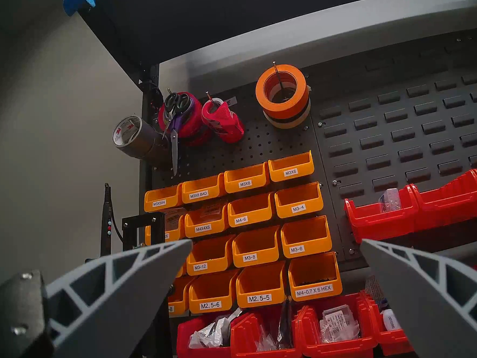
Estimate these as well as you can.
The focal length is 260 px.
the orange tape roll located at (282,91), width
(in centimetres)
10.6

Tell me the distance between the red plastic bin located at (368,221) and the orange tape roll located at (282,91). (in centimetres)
36.5

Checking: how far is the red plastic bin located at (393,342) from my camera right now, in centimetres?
31.2

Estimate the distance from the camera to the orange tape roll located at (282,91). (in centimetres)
60.9

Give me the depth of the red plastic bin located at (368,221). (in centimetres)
39.2

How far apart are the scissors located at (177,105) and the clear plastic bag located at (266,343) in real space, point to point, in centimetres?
52.1

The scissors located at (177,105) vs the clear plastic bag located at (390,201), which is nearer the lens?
clear plastic bag

